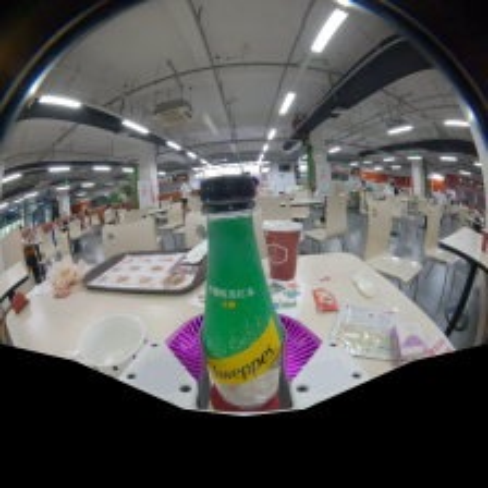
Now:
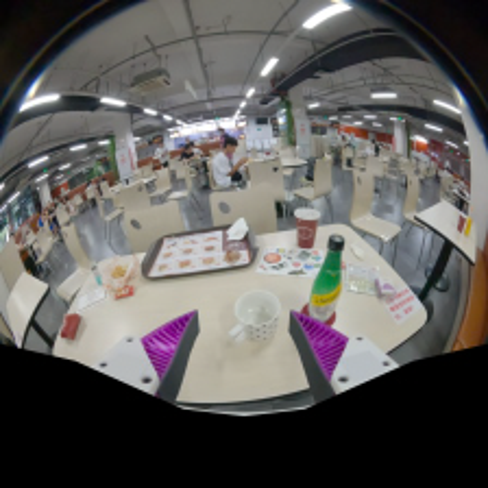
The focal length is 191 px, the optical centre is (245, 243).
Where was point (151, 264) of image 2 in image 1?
[97, 275]
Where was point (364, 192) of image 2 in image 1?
[381, 229]
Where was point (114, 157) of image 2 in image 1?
[136, 187]
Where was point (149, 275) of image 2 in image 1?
[87, 284]
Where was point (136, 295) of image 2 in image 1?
[69, 297]
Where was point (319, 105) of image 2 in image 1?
[339, 150]
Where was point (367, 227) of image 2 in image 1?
[383, 267]
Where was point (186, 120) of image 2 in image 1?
[211, 161]
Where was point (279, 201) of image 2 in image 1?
hidden
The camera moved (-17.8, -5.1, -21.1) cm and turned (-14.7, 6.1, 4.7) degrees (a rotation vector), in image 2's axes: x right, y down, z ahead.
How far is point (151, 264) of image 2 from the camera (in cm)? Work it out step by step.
In image 1: (97, 275)
Lens distortion: too large to triangulate
Depth by eye ≈ 64.9 cm
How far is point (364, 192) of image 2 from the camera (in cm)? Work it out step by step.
In image 1: (381, 229)
Lens distortion: too large to triangulate
Depth by eye ≈ 135.4 cm
